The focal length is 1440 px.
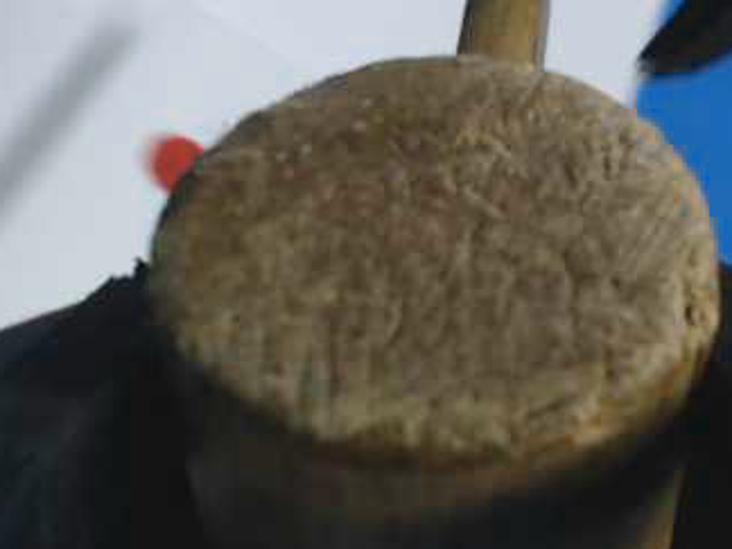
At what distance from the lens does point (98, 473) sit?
4.19 inches

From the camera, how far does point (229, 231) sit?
11.5 cm

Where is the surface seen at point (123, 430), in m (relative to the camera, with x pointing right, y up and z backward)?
(-0.018, -0.012, -0.111)

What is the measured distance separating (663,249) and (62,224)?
0.245 metres

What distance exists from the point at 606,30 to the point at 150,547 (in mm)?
374

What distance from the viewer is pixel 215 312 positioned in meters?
0.109

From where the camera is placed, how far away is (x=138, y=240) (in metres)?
0.344

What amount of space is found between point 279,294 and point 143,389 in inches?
0.57

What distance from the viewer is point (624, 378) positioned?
10.3 centimetres

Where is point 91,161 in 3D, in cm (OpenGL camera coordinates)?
(-6.6, 2.7, -35.0)

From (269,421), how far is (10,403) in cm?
1.9

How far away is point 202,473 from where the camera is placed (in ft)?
0.368

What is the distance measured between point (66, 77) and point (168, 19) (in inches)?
1.38

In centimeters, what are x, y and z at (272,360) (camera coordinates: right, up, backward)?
(-0.7, -0.6, -10.5)

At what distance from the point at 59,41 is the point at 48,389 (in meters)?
0.294

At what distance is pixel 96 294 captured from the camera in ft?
0.438

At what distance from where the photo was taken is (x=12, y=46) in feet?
1.248

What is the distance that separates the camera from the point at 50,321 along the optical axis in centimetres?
12.5
